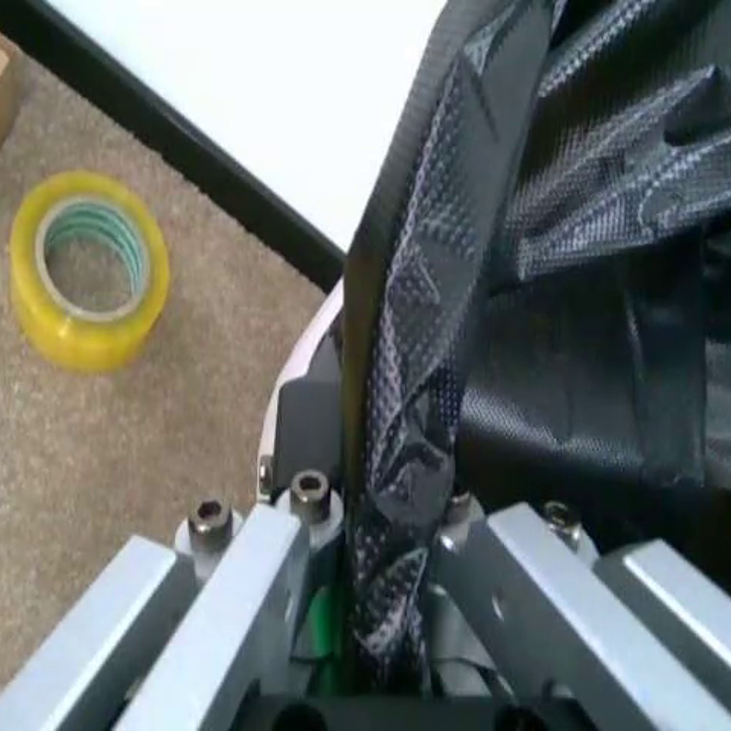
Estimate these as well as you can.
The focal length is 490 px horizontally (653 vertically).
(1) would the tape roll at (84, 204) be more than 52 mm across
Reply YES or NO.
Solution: YES
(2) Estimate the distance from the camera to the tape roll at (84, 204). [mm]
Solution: Along the camera's viewing axis, the tape roll at (84, 204) is 413 mm out.
